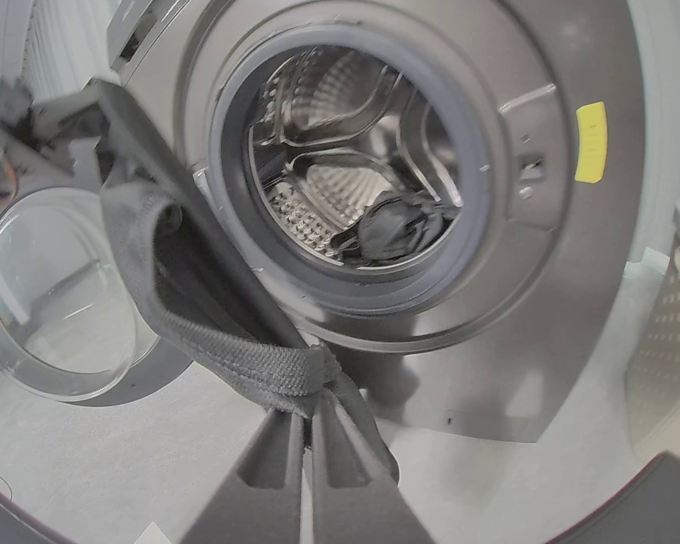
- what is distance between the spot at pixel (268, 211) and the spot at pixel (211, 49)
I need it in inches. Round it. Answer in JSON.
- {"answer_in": 10}
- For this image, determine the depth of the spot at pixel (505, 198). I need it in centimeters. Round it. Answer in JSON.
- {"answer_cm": 19}
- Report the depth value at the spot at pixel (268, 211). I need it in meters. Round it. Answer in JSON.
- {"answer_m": 0.39}
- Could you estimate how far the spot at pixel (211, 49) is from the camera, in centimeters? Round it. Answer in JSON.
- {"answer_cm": 20}
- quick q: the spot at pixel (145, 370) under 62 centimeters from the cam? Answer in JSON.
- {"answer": true}
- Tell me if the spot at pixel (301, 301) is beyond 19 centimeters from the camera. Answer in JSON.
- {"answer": true}
